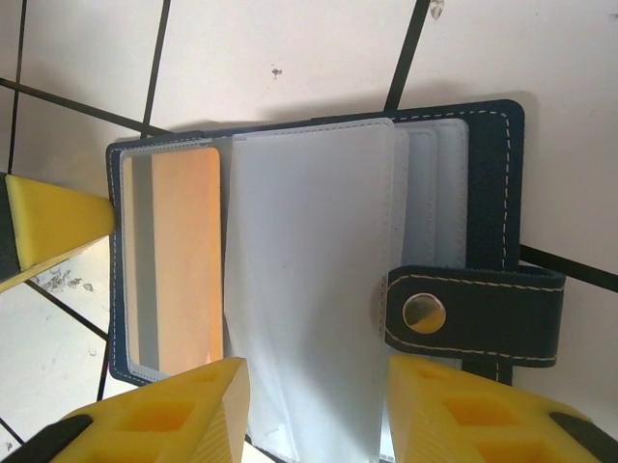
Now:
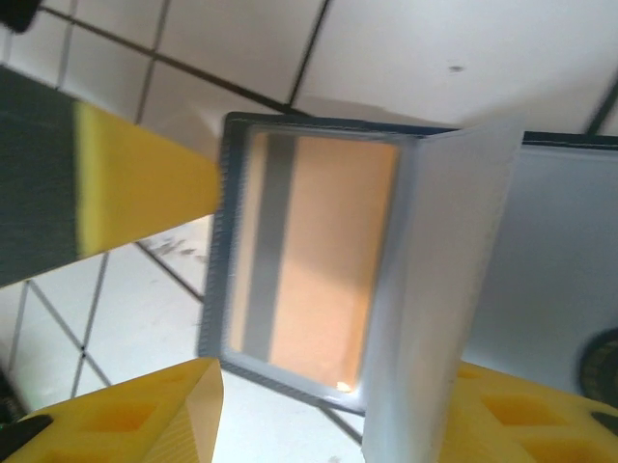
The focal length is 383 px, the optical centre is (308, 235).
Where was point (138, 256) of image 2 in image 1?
[30, 294]
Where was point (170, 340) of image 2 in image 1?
[70, 376]
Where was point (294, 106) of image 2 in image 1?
[150, 123]
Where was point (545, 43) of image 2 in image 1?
[339, 42]
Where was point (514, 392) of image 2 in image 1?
on the gripper
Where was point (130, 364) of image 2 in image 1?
[35, 409]
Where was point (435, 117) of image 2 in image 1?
[265, 118]
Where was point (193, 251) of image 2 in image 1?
[79, 280]
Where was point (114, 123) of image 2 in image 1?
moved
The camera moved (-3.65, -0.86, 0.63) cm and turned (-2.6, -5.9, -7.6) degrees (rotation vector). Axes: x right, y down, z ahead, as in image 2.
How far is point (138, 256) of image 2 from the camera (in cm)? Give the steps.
Same point in image 1: (30, 294)
Lens distortion: small
Without the rotation = (30, 294) rotated by (2.6, 5.9, 7.6) degrees = (83, 241)
Shift in x = 83 - 138 = -55 px
Pixels from centre = 83 - 308 = -225 px
Depth = (focal length * move right - pixels from centre * move ahead) / shift = (383 * (-3.65) - (-225) * 0.63) / (-55) = (-1397.95 - (-141.75)) / (-55) = -1256.2 / (-55) = 22.8 cm
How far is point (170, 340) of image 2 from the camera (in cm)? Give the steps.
Same point in image 1: (70, 376)
Lens distortion: small
Without the rotation = (70, 376) rotated by (2.6, 5.9, 7.6) degrees = (110, 322)
Shift in x = 110 - 170 = -60 px
Pixels from centre = 110 - 308 = -198 px
Depth = (focal length * move right - pixels from centre * move ahead) / shift = (383 * (-3.65) - (-198) * 0.63) / (-60) = (-1397.95 - (-124.74)) / (-60) = -1273.21 / (-60) = 21.2 cm
